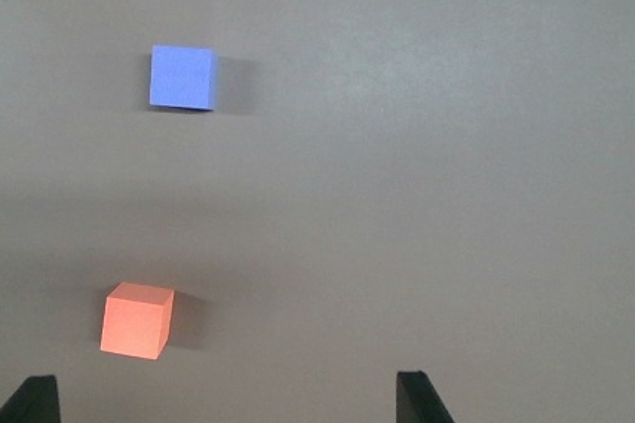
Q: Depth of the blue block near 181,71 from the viewer?
A. 36.8 inches
B. 59.3 inches
C. 22.8 inches
D. 14.1 inches
A: C
Q: Determine whether the orange block near 138,309 is narrower than 2 inches.
A. Yes
B. No
A: B
Q: Not the length, the width: how wide is the blue block near 181,71?
A. 2.5 inches
B. 1.4 inches
A: A
